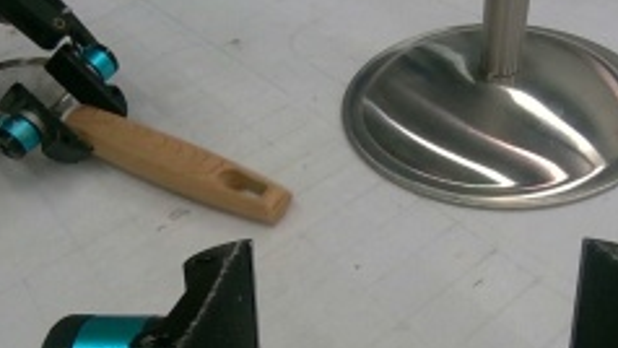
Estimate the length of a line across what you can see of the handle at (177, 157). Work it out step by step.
Real size ~ 2.2 cm
Edges: (166, 187), (184, 141)
Size in the image = sqrt((184 - 166)**2 + (187 - 141)**2) = 49 px
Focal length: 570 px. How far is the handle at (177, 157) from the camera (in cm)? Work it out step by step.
Distance from the camera = focal length * real size / size in the image = 570 * 2.2 / 49 = 25.6 cm
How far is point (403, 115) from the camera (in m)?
0.260
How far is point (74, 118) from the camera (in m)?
0.259
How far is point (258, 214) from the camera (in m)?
0.226
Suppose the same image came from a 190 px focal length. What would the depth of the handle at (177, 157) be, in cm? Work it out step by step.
Distance from the camera = focal length * real size / size in the image = 190 * 2.2 / 49 = 8.5 cm
